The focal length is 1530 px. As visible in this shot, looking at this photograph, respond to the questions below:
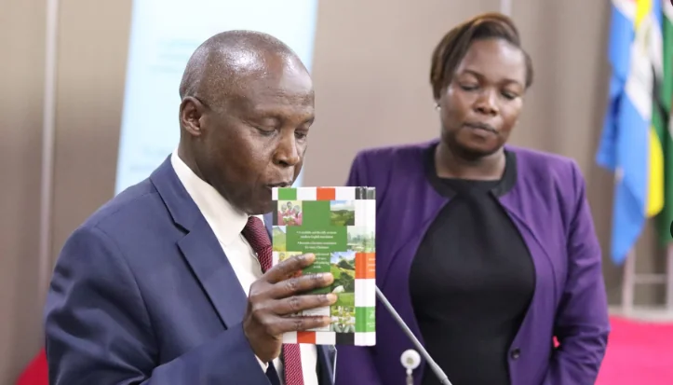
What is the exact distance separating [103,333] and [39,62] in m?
4.77

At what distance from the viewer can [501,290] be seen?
12.6ft

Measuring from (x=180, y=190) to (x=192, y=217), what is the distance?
69 millimetres

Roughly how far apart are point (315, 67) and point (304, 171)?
1.70 ft

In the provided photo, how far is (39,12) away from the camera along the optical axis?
21.7 ft

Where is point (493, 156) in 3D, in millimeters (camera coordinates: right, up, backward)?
(426, 98, -4141)

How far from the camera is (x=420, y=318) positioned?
3893mm

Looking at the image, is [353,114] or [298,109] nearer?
[298,109]

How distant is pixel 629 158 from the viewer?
7559 mm

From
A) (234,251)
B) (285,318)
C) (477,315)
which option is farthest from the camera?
(477,315)

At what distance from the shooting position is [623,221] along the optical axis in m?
7.75

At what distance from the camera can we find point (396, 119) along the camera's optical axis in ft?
25.6

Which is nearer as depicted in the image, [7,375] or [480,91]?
[480,91]

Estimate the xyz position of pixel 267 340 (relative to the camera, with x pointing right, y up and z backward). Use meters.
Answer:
(-0.09, -0.19, -2.00)

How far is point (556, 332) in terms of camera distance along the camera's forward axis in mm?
4016

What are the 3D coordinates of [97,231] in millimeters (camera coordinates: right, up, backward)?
(-336, -55, -2150)

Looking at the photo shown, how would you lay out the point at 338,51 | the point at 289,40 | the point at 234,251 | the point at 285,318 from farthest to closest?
the point at 338,51 > the point at 289,40 > the point at 234,251 > the point at 285,318

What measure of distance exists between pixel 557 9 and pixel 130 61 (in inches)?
131

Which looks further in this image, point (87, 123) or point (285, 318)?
point (87, 123)

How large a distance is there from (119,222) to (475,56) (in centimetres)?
201

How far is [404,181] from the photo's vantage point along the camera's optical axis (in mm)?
4145

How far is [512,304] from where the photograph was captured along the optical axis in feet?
12.6

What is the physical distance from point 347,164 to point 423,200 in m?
3.70
